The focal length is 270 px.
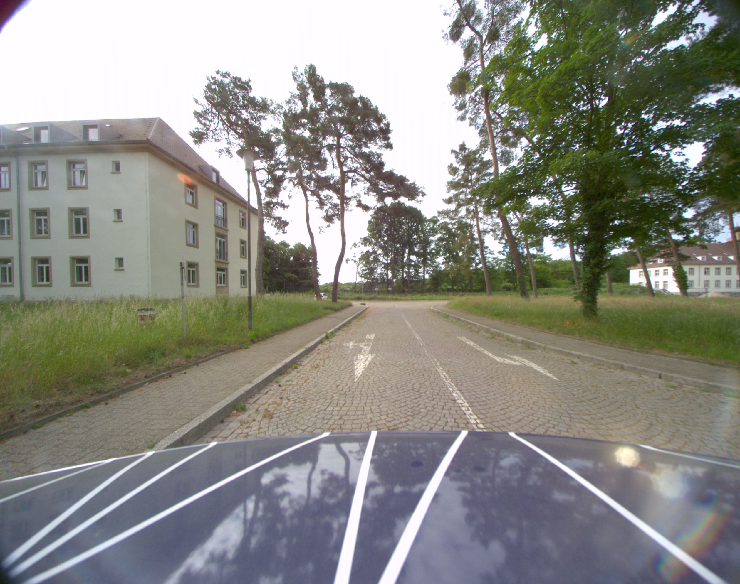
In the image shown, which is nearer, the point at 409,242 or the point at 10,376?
the point at 10,376

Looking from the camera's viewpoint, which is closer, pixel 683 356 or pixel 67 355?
pixel 67 355

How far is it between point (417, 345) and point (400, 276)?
238ft

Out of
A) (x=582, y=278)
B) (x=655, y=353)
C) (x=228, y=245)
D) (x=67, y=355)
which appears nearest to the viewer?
(x=67, y=355)

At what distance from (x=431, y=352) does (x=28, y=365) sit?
279 inches

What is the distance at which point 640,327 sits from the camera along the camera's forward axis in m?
6.82

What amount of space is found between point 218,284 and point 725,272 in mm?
131573

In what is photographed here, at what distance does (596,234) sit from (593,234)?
0.12 meters

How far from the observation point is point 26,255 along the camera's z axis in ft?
66.3

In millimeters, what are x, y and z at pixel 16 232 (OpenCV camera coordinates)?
(-25861, -4330, 20231)

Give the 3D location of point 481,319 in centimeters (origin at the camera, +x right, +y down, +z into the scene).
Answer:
(623, 151, 1466)

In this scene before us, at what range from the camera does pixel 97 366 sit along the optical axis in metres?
4.18

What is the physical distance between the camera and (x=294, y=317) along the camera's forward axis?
12.4 m

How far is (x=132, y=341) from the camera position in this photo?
5.26 meters

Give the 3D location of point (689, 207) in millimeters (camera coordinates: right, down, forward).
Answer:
(9489, -2514, 7800)

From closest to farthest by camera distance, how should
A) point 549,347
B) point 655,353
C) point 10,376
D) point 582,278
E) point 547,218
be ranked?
point 10,376 → point 655,353 → point 549,347 → point 582,278 → point 547,218

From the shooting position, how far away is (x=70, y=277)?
65.5ft

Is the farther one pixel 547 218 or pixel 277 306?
pixel 277 306

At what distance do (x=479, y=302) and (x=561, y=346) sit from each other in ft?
31.4

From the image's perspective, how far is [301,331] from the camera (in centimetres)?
1046

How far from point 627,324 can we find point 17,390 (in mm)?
12715

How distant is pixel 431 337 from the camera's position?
9.77 meters

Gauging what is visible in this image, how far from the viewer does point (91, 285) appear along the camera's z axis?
19.8 metres
